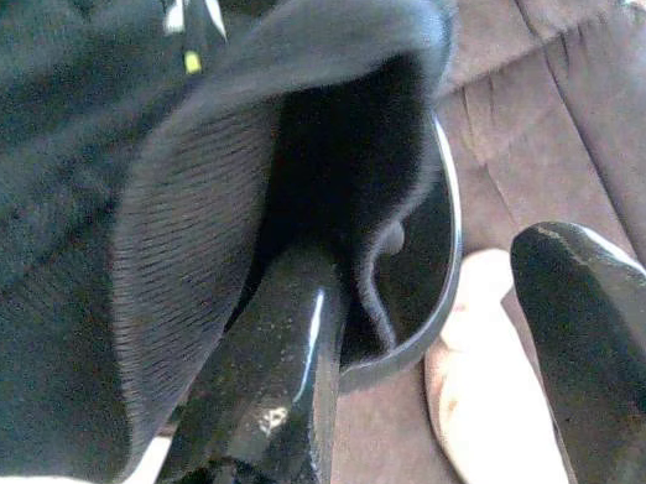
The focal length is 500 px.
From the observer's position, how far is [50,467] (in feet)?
0.319

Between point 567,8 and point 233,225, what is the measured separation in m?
0.966

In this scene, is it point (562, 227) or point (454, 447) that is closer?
point (562, 227)

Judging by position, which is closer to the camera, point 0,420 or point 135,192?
point 135,192

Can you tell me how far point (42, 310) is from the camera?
0.085m

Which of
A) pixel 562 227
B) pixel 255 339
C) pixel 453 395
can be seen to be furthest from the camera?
pixel 453 395

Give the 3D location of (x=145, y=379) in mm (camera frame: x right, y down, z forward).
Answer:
(-28, 22, 80)

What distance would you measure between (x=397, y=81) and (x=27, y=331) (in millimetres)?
73

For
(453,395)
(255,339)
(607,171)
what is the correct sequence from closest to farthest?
(255,339)
(453,395)
(607,171)

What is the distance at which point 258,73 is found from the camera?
69 mm

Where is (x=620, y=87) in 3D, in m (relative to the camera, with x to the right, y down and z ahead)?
(0.510, -0.265, 0.838)

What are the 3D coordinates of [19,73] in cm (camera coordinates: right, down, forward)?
(-5.3, -2.9, 9.2)

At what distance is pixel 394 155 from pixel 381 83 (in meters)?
0.012

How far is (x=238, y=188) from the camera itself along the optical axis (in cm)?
8.0

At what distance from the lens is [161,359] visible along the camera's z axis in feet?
0.263

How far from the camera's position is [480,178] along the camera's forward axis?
0.879 meters

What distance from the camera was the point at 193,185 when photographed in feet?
0.239

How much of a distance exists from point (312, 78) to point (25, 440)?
3.20 inches

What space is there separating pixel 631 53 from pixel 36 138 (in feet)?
3.256

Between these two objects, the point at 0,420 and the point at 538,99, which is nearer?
the point at 0,420

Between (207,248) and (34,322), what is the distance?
33 mm

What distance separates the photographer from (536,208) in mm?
864

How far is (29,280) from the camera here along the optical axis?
8.4cm
